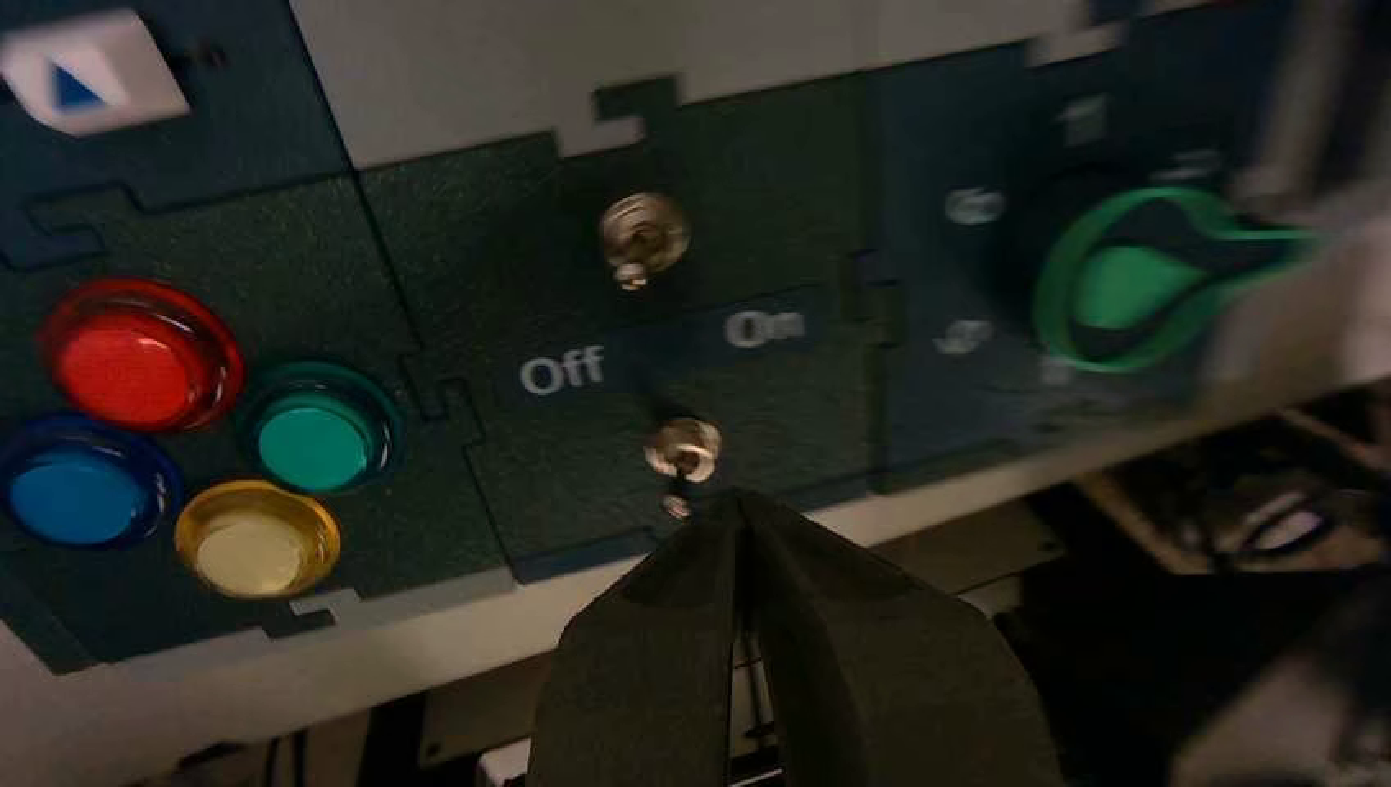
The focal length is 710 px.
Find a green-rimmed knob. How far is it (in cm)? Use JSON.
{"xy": [315, 417], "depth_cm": 14.3}
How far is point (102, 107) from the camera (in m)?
0.11
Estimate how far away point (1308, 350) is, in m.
0.32
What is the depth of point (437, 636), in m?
0.30
